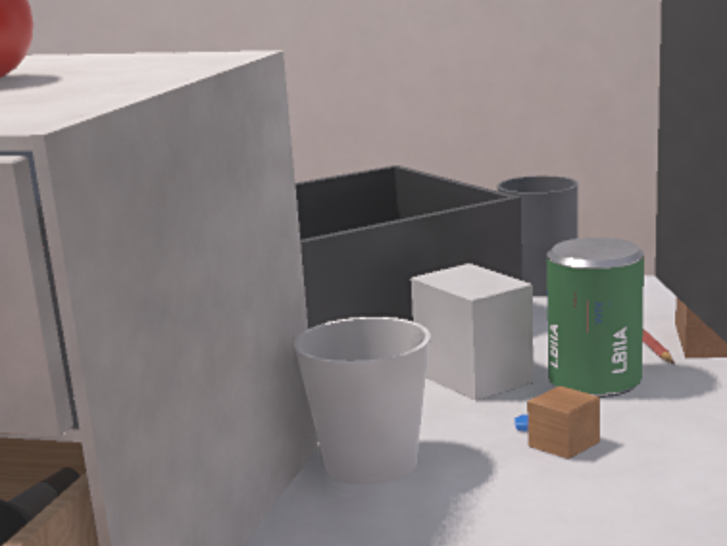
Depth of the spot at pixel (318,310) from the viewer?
approx. 0.979 meters
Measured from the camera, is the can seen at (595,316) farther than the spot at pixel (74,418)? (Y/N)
Y
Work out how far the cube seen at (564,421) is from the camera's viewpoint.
approx. 0.818 meters
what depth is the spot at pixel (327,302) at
approx. 0.982 meters
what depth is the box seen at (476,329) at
approx. 0.921 meters
